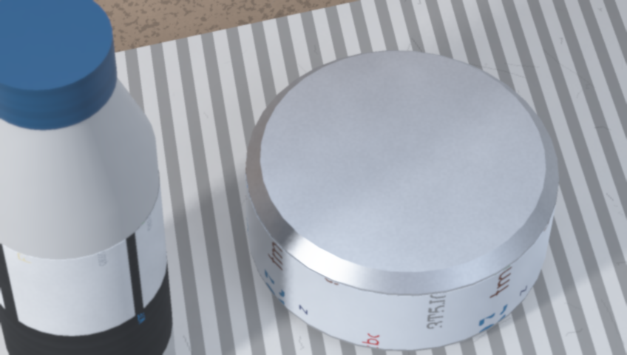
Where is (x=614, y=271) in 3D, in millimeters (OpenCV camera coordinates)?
(85, 26, 486)

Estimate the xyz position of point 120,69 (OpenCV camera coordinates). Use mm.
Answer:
(-59, -33, 531)

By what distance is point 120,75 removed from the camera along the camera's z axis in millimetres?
530

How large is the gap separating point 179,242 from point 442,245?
83 mm

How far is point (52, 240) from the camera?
389 millimetres

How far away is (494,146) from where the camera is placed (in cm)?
46.8

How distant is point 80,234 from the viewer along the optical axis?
1.276ft

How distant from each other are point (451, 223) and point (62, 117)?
0.125 metres

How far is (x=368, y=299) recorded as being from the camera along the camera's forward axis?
1.465 feet

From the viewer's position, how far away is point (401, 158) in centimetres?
46.5

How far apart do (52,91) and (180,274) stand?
0.432 feet

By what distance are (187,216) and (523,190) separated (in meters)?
0.100

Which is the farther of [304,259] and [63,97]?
[304,259]

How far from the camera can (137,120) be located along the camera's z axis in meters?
0.392

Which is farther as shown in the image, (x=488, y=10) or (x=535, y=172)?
(x=488, y=10)

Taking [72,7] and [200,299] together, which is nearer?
[72,7]

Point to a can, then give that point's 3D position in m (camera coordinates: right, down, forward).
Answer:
(400, 199), at (0.023, 0.006, 0.457)

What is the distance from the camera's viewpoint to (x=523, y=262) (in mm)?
455
